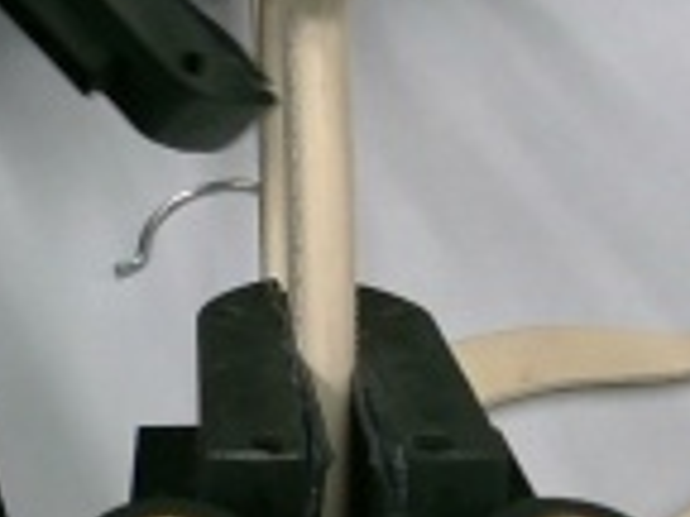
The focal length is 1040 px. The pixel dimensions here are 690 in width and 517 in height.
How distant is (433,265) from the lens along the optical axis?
0.901 ft

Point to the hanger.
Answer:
(309,141)

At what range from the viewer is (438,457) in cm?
7.9

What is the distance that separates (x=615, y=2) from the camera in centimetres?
33.4

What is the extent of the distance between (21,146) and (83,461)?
11.2 centimetres

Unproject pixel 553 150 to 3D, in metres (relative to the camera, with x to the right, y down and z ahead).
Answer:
(0.056, -0.029, 0.298)

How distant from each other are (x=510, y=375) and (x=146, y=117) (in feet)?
0.433

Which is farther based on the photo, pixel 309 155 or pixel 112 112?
pixel 112 112

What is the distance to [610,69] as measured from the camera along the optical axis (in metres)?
0.316

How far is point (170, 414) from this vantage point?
0.818 ft

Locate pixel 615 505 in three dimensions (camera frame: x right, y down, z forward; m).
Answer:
(0.058, 0.054, 0.233)

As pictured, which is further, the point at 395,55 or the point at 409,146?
the point at 395,55

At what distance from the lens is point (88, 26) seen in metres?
0.138

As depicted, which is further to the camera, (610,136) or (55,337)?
(610,136)

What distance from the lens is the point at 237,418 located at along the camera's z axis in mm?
84

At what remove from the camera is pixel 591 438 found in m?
0.243

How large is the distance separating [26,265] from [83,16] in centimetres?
15.5

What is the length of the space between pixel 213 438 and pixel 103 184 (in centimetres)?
22.8
